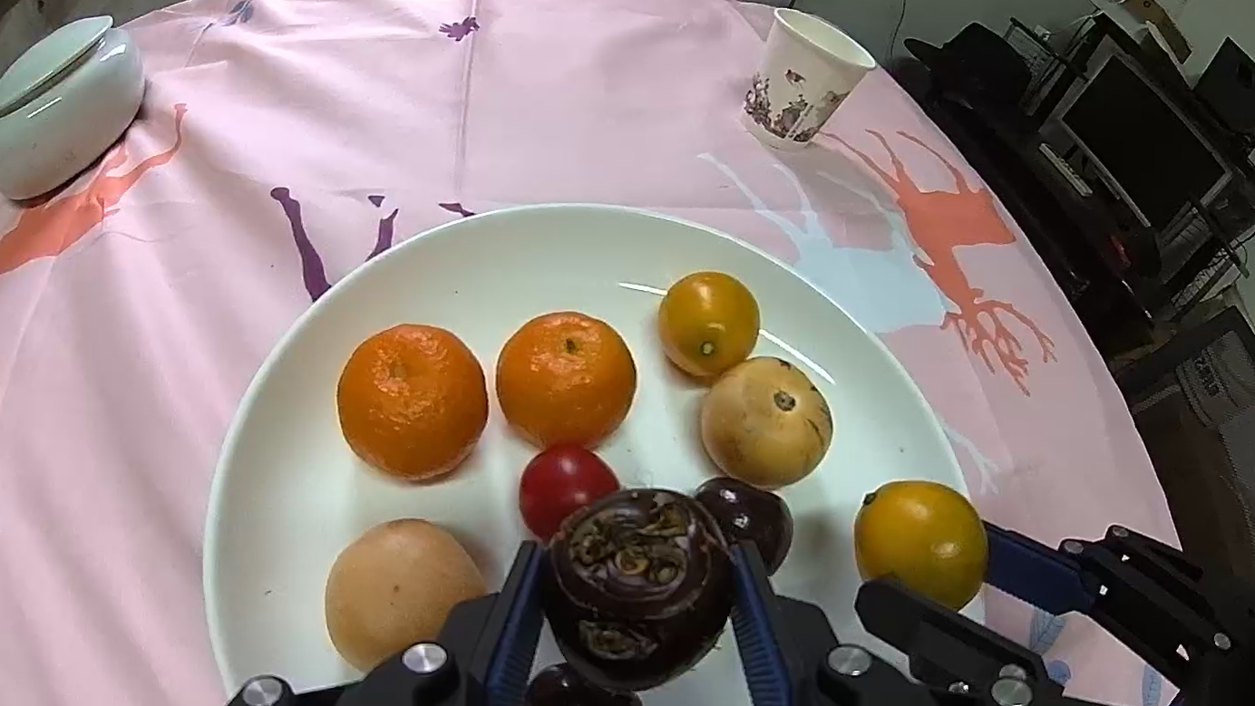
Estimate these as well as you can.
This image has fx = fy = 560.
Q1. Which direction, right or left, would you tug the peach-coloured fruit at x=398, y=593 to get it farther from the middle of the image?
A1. left

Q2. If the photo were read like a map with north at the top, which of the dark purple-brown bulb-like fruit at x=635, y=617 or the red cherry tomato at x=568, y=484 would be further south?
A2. the dark purple-brown bulb-like fruit

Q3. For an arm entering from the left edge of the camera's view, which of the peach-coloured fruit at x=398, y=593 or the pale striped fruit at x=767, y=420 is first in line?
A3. the peach-coloured fruit

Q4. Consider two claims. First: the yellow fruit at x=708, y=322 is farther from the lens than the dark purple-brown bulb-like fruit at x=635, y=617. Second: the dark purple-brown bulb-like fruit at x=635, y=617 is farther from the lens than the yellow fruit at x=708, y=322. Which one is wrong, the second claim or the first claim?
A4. the second claim

